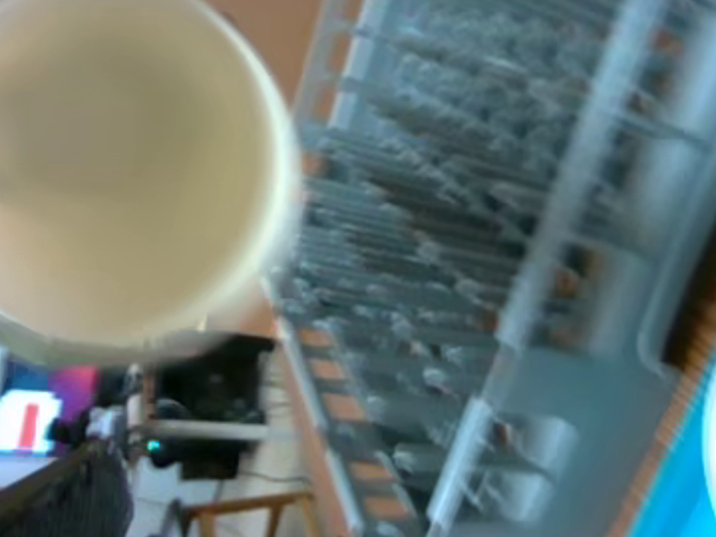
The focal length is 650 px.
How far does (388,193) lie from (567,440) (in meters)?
0.325

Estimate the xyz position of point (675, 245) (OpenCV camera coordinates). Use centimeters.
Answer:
(14.0, -1.0, 27.2)

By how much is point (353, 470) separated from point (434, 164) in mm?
247

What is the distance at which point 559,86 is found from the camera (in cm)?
40.4

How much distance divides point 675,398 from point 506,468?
3.55 inches

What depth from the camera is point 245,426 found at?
10.432ft

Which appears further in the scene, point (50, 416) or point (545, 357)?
point (50, 416)

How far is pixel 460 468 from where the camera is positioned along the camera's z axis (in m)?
0.296

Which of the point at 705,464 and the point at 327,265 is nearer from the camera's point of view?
the point at 705,464

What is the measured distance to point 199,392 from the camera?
125.69 inches

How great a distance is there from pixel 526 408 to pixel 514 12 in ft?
1.002

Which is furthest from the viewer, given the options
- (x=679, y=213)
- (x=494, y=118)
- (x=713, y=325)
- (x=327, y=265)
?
(x=327, y=265)

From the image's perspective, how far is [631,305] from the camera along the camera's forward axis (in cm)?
28.0

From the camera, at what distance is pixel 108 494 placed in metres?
0.095

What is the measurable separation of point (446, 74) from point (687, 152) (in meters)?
0.325

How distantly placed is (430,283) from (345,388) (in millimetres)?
109

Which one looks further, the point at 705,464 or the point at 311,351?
the point at 311,351

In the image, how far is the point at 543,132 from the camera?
412mm

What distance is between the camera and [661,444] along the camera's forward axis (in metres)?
0.305

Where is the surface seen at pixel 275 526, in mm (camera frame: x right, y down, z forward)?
(-314, 1007, 2615)

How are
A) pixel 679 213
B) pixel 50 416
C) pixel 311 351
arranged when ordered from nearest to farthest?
pixel 679 213 → pixel 311 351 → pixel 50 416

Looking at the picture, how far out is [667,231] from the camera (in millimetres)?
268

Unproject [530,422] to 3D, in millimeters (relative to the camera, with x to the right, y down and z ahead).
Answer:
(81, 72, 298)
